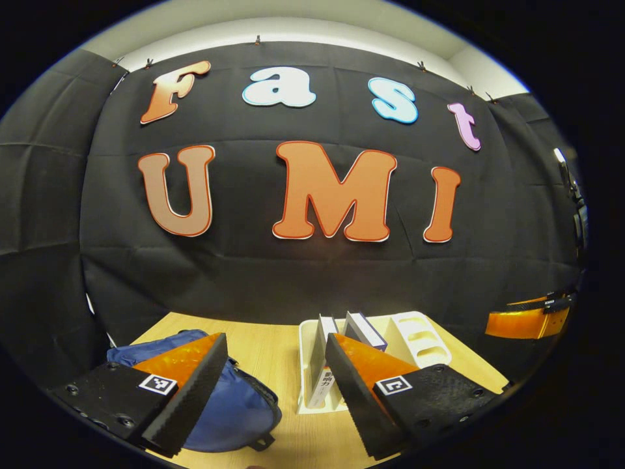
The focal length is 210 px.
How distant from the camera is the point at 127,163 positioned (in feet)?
1.58

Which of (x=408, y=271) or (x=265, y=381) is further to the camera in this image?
(x=408, y=271)

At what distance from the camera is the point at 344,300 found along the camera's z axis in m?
0.74

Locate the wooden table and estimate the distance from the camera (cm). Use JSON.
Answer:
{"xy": [269, 352], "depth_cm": 56.6}

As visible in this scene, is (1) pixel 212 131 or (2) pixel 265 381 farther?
(1) pixel 212 131

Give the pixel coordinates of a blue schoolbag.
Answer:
(243, 407)

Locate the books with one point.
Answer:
(363, 329)

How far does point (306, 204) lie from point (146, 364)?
1.936 feet

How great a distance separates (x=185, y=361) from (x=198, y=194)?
1.958ft

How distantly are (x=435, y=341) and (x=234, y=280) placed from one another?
0.67 m

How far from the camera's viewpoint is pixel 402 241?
0.71m

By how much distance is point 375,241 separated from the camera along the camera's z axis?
69.3cm

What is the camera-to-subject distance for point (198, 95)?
1.547 ft

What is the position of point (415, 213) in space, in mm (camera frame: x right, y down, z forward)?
(378, -87, 693)

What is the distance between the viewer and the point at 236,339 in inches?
24.05

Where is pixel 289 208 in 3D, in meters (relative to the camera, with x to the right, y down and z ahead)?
(-0.068, -0.089, 0.613)

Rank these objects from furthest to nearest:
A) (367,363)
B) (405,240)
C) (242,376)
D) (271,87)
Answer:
1. (405,240)
2. (271,87)
3. (242,376)
4. (367,363)

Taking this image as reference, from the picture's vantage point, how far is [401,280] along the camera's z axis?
2.480ft

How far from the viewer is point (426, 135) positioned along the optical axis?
58.4 centimetres

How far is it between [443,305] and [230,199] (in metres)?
1.06
